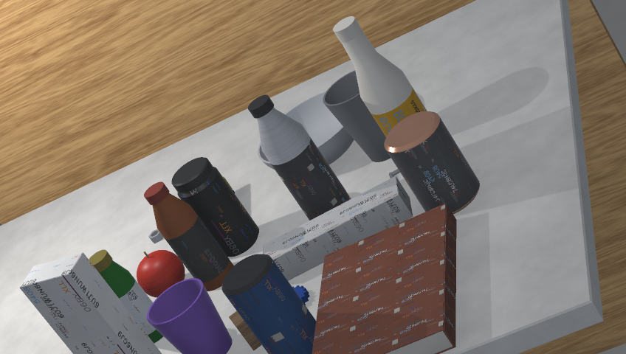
(1) How far is the can @ (432, 162) from me, looking through this camera? (Unit: centimeters)
Solution: Roughly 180 centimeters.
(2) Is distance camera to the bottle @ (188, 237) smaller than 300 centimeters? Reply YES or NO.
Solution: YES.
(3) Where along the depth axis is the box @ (339, 228), counting from the camera? (Unit: centimeters)
Solution: Roughly 189 centimeters.
(4) Need to know the nearer one: the spot at (158, 280) or the book @ (392, 290).
Solution: The book @ (392, 290).
(5) Hey, which is nearer the camera, the spot at (391, 153) or the spot at (348, 68)?
Solution: The spot at (391, 153).
(6) What's the distance from my viewpoint to the spot at (187, 194)? (Unit: centimeters)
Solution: Roughly 200 centimeters.
(7) Okay, the spot at (225, 159) versus the spot at (369, 257): which one's closer to the camera?
Solution: The spot at (369, 257).
(8) need distance the can @ (432, 162) to the box @ (339, 228)
(Unit: centimeters)
Solution: Roughly 16 centimeters.
